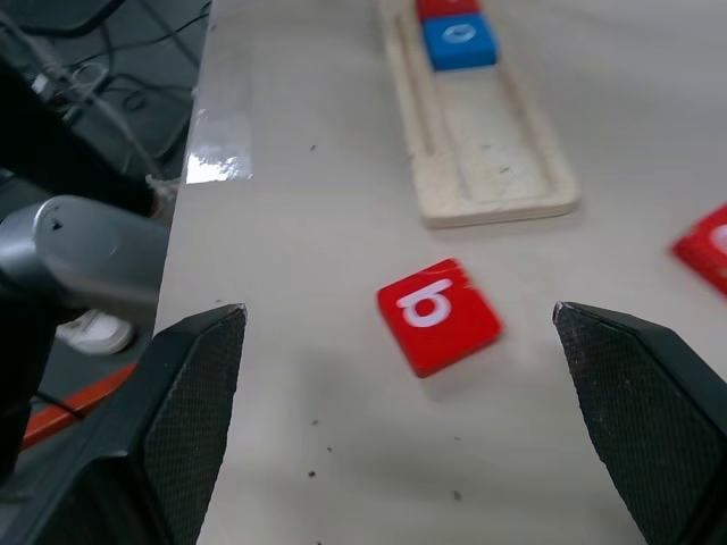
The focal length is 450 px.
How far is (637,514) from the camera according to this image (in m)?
0.073

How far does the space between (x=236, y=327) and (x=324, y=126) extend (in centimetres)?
13.9

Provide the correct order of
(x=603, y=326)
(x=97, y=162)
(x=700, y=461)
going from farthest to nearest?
(x=97, y=162)
(x=603, y=326)
(x=700, y=461)

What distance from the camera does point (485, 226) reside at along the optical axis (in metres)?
0.171

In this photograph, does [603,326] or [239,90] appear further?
[239,90]

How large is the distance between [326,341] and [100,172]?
0.975m

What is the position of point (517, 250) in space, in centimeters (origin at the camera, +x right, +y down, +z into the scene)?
(5.7, -0.8, 16.4)

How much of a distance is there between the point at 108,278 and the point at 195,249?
0.215 metres

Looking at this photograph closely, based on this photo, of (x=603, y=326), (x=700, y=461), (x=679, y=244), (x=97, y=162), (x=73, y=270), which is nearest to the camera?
(x=700, y=461)

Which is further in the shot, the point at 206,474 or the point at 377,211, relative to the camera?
the point at 377,211

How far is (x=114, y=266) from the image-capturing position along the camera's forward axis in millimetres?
350

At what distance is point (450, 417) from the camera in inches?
5.30

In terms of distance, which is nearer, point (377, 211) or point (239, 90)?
point (377, 211)

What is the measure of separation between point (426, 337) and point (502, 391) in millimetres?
28

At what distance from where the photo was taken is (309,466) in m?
0.130

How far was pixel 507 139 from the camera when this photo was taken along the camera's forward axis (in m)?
0.190

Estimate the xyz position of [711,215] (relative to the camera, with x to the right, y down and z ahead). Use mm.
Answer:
(125, -20, 158)

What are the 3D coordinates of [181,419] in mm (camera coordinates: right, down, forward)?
(-26, 21, 65)

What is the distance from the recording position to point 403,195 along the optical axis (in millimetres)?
183

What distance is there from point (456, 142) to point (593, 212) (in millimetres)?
62

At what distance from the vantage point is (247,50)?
25.0 centimetres

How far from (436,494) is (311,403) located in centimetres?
4.5

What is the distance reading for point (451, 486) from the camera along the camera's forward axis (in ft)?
0.403
